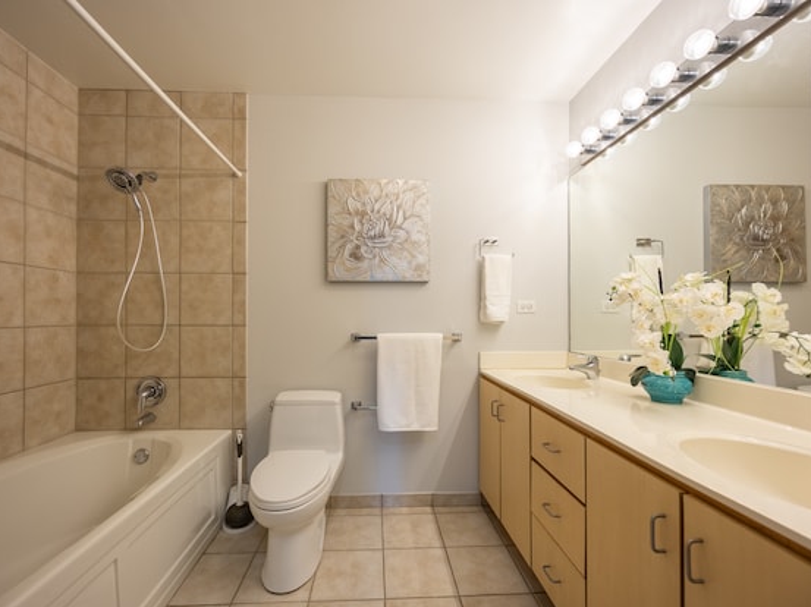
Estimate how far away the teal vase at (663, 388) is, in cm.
116.4
